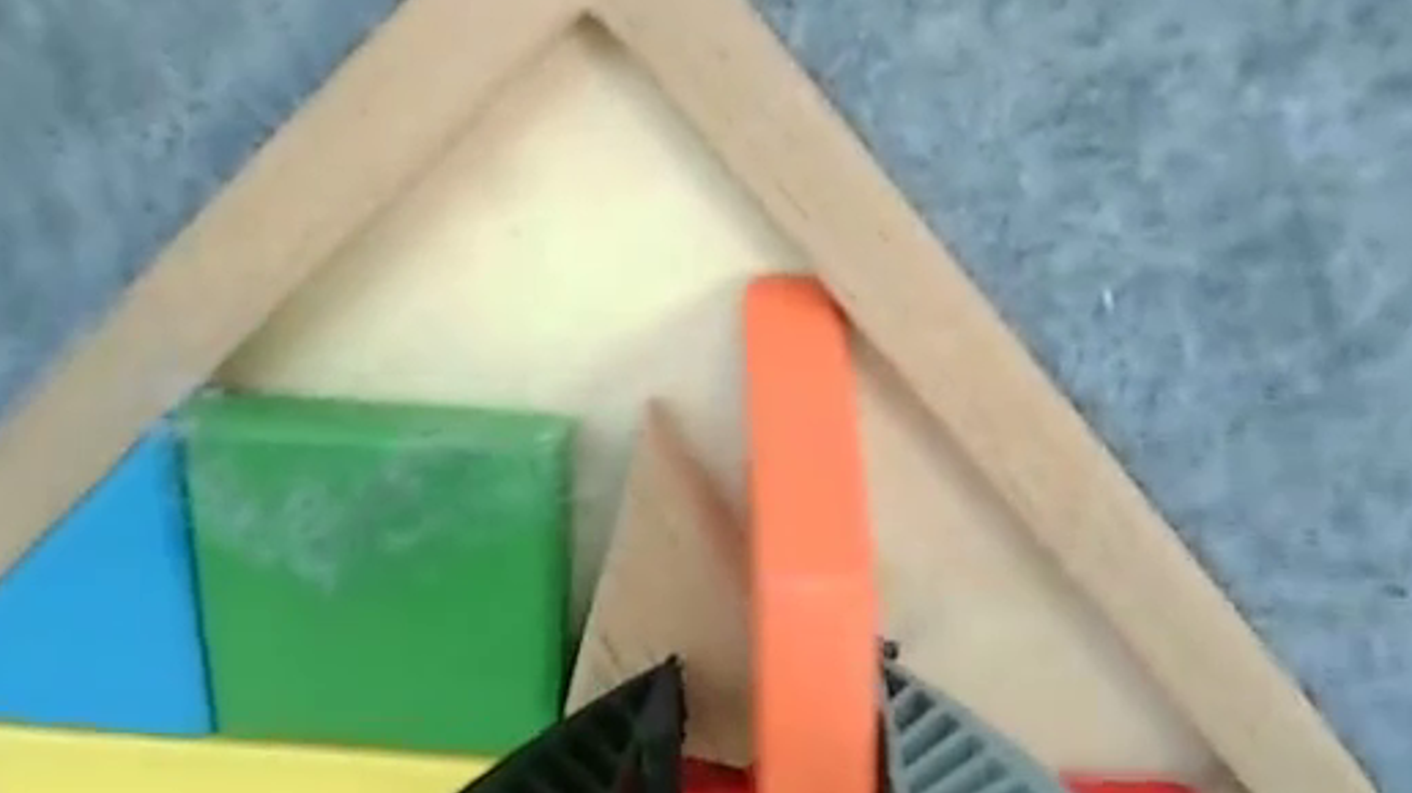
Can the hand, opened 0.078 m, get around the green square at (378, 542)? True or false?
True.
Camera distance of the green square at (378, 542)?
118 mm.
